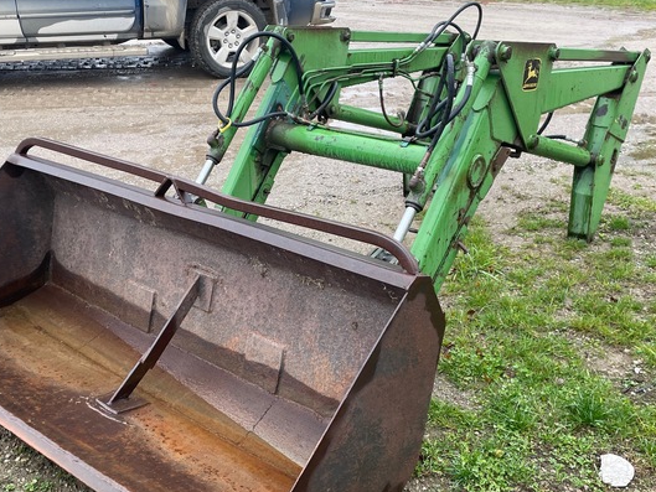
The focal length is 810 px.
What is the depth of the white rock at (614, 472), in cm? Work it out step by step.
Endpoints: (598, 471), (634, 471)
True size ≈ 13.5 cm
Size in pixels = 634 - 598 = 36 px
Depth = focal length * true size / size in pixels = 810 * 13.5 / 36 = 303.8 cm
